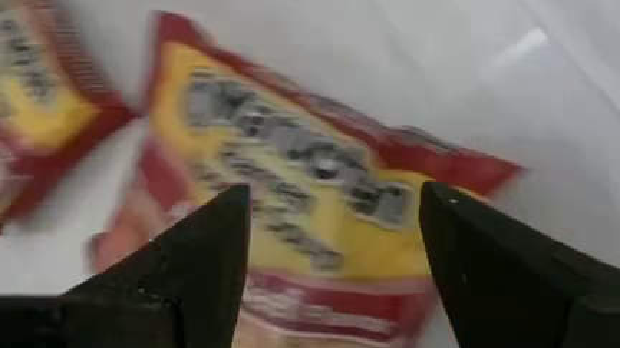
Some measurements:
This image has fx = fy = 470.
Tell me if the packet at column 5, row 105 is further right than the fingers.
Nope
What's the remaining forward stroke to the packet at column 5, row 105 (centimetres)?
That'd be 11.5 cm.
